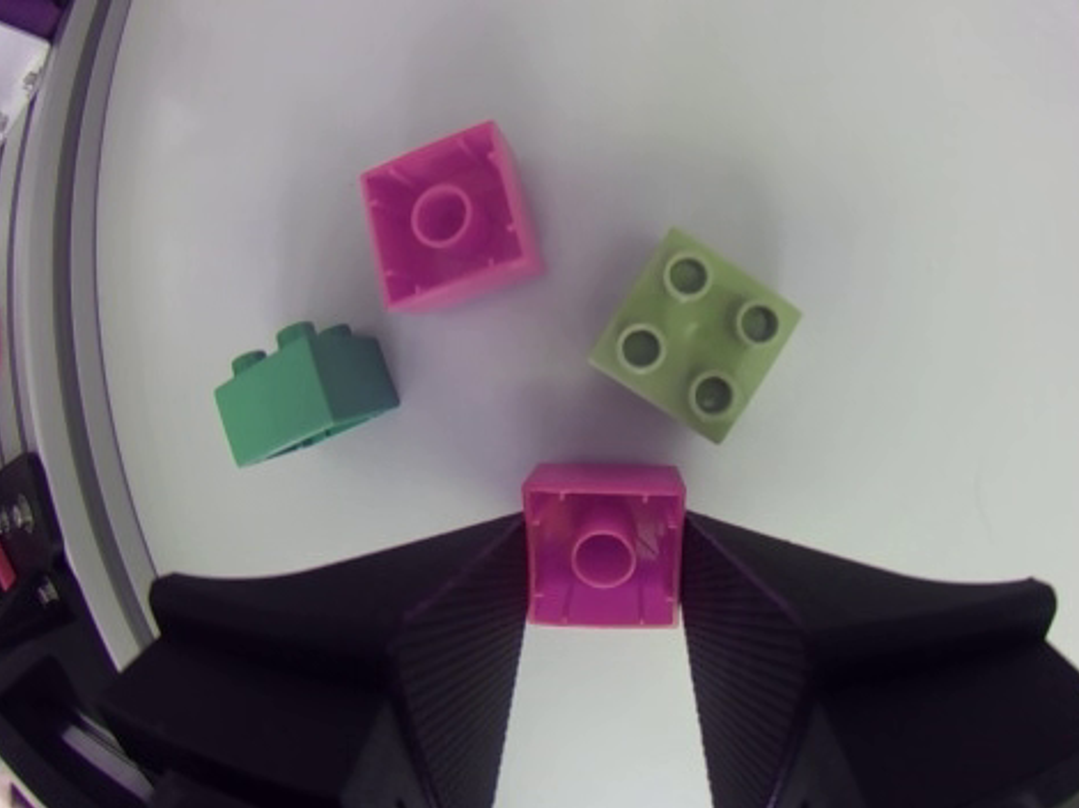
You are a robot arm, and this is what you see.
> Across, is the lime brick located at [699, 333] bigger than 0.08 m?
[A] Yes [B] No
B
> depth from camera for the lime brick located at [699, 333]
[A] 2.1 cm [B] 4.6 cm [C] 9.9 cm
C
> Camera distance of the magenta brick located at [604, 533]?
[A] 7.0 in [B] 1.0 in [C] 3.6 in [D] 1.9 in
C
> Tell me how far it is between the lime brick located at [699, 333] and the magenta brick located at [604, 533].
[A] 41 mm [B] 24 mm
A
